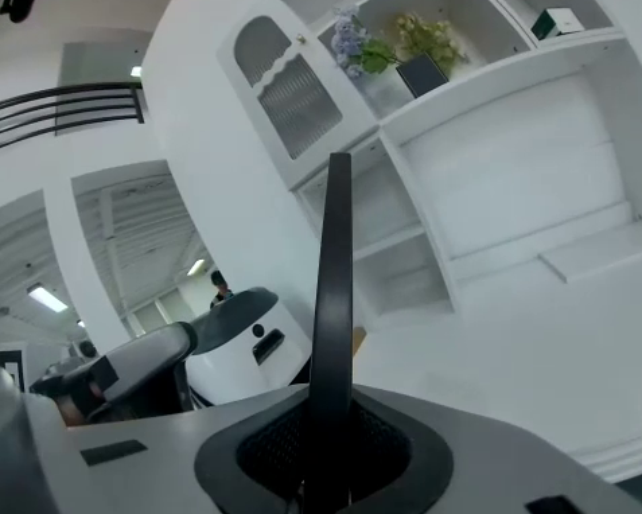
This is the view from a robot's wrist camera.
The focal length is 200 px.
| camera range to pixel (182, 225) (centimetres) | 301.3 |
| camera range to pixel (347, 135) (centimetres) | 45.2 |
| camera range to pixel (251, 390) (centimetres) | 62.6 |
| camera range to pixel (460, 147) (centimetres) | 51.4 |
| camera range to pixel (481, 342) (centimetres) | 33.1 |
